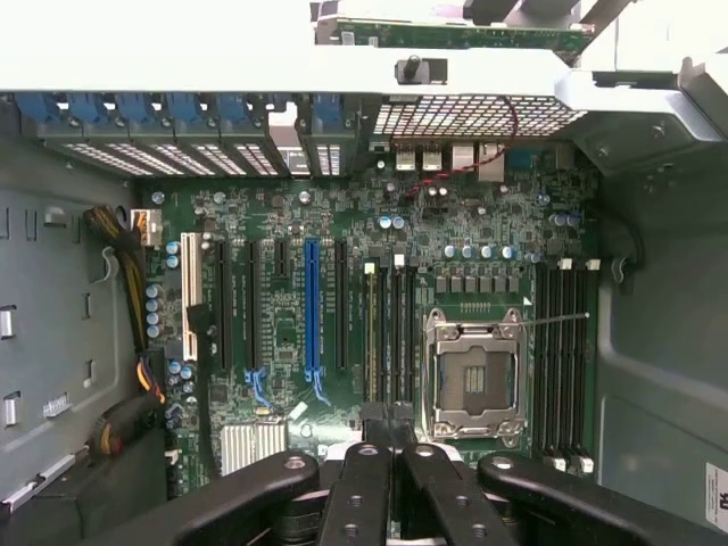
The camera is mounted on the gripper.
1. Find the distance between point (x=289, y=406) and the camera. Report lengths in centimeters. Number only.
31.7
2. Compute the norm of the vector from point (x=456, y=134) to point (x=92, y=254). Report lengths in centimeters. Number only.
22.8
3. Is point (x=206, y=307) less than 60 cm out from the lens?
yes
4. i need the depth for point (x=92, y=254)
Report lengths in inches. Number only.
10.1
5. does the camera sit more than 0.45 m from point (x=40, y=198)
no
